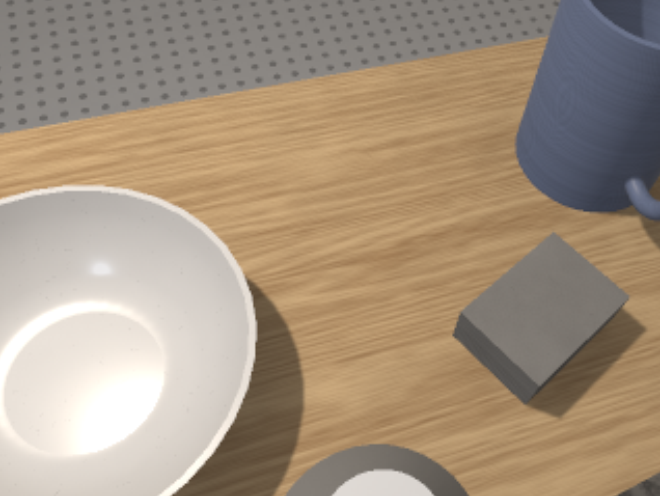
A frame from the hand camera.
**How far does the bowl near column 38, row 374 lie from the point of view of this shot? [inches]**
11.9

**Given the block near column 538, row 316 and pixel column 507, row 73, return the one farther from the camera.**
pixel column 507, row 73

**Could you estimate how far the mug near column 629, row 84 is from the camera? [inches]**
10.7

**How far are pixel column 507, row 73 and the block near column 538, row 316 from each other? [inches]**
7.2

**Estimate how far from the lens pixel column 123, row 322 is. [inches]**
12.4

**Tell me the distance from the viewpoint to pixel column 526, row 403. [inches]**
11.3

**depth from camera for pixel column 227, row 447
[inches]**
11.2

